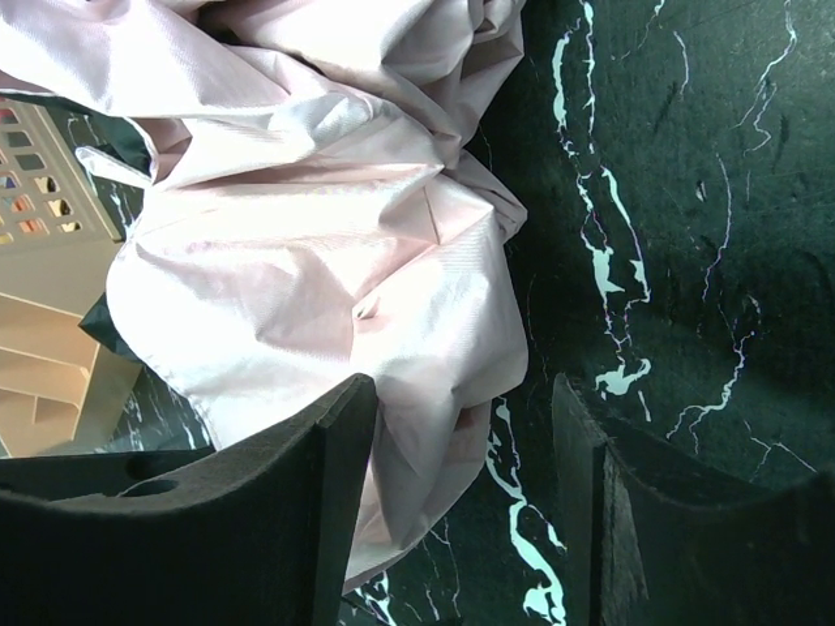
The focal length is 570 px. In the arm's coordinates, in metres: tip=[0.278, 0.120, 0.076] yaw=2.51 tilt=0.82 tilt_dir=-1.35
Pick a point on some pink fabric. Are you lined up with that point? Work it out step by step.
Pink fabric: at (311, 270)
Going straight down, the gripper lands at: (460, 385)
Error right in the image ≈ -0.050 m
Error up in the image ≈ 0.024 m
Image right, in the arm's axes = (cos(yaw), sin(yaw)) = (cos(2.51), sin(2.51)) = (-0.807, 0.590)
Image up, in the arm's axes = (-sin(yaw), cos(yaw)) = (-0.590, -0.807)
Move = error right * image right + error up * image up = -0.050 * (-0.807, 0.590) + 0.024 * (-0.590, -0.807) = (0.026, -0.049) m
Goal = tip + move = (0.278, 0.120) + (0.026, -0.049) = (0.304, 0.071) m
Distance to move = sqrt(0.026^2 + (-0.049)^2) = 0.055 m
Lined up (within 0.02 m)? 0.055 >= 0.02, so no
